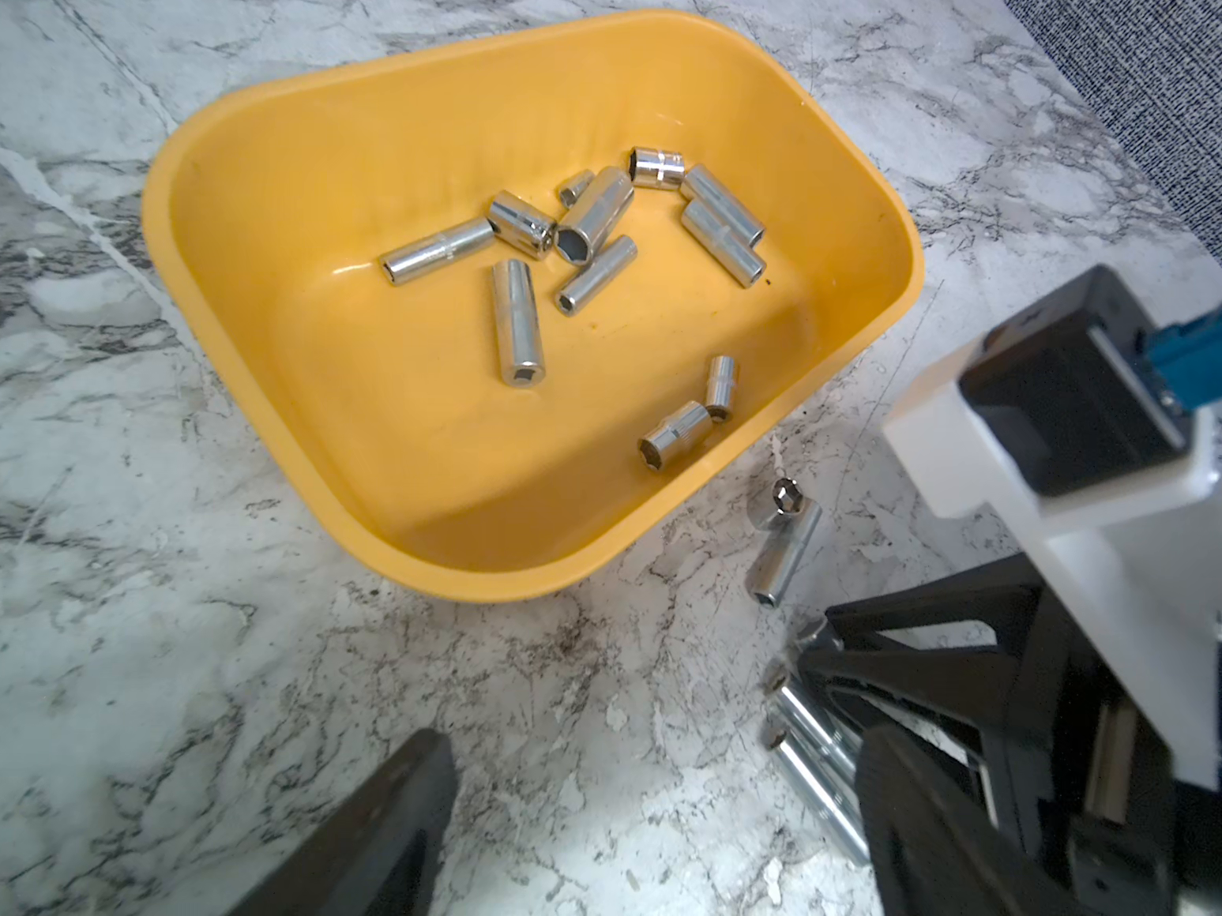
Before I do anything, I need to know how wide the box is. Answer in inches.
6 inches

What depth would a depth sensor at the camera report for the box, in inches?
7 inches

